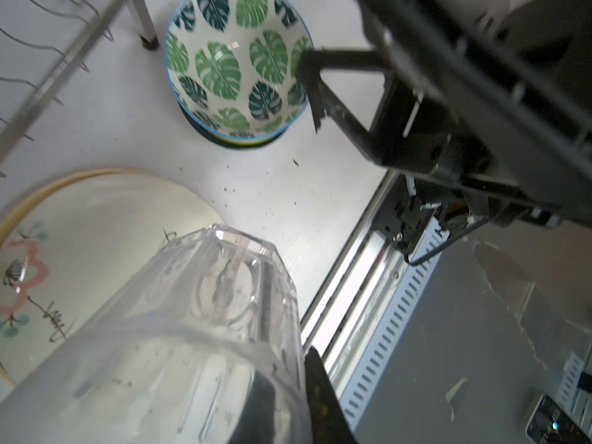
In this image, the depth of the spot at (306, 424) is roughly 7.4 cm.
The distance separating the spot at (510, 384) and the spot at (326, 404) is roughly 51.6 cm.
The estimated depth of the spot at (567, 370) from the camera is 45.8 cm.
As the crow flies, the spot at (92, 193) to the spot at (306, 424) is 24.0 cm.
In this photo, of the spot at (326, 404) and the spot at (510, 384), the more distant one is the spot at (510, 384).
